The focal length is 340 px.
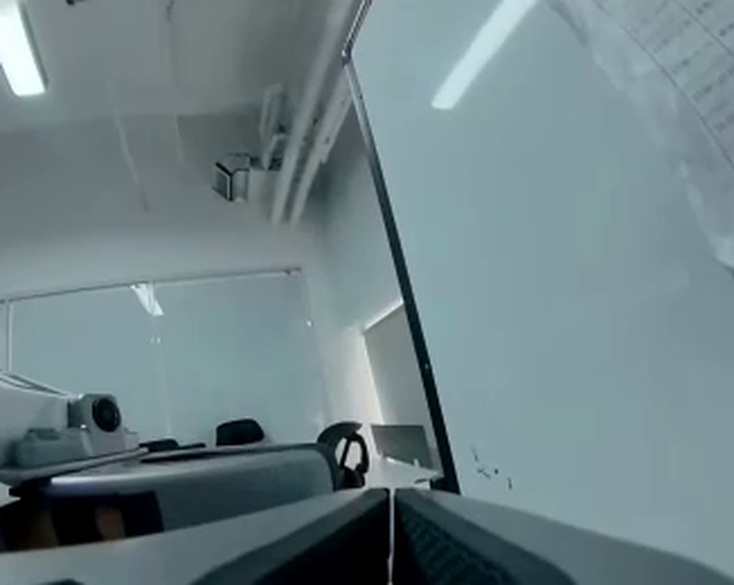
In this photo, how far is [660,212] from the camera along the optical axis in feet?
0.41

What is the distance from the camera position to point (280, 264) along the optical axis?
2683mm

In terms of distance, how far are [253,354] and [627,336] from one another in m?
2.49

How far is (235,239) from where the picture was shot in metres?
2.62

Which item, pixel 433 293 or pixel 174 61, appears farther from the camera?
pixel 174 61

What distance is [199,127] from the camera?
274.0 centimetres

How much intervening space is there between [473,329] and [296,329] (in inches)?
95.09

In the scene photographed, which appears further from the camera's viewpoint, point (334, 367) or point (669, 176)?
point (334, 367)

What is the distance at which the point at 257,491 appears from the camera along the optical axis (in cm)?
10.3

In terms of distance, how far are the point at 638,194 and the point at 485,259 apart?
119 millimetres

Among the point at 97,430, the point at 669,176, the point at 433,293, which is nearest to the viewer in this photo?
the point at 669,176

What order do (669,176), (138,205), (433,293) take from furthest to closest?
(138,205) > (433,293) > (669,176)

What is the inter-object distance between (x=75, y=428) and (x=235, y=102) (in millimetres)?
3066

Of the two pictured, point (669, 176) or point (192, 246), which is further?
point (192, 246)

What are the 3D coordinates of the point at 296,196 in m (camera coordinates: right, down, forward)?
(-0.535, -0.726, 2.536)

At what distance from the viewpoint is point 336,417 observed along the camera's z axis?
246.4 cm

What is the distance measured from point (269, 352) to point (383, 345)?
0.85 m

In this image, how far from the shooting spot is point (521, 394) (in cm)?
21.4

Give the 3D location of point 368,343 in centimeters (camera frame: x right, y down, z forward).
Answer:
(0.8, 39.2, 262.0)

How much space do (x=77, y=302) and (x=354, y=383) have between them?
2155 mm

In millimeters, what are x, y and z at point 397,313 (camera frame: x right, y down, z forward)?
(193, 134, 2152)

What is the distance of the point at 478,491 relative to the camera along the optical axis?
10.24 inches

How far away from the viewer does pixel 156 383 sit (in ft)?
6.89
